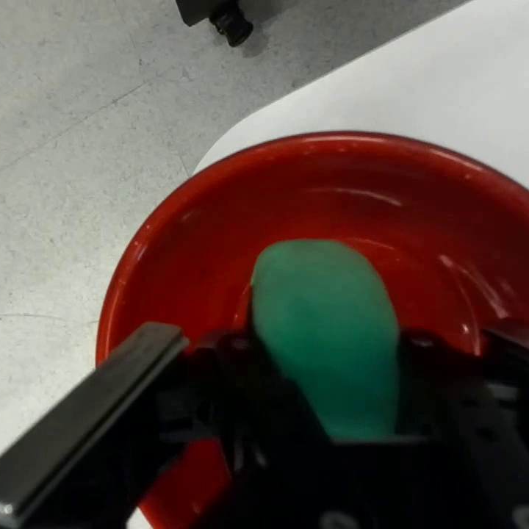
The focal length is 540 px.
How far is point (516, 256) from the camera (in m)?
0.157
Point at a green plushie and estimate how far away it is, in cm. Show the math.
Pixel: (325, 322)
Edges: (261, 340), (397, 340)
Apparent size = 397 - 261 = 136 px
True size ~ 3.4 cm
Distance from the camera = focal length * true size / apparent size = 540 * 3.4 / 136 = 13.5 cm
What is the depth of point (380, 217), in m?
0.187
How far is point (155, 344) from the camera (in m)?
0.122
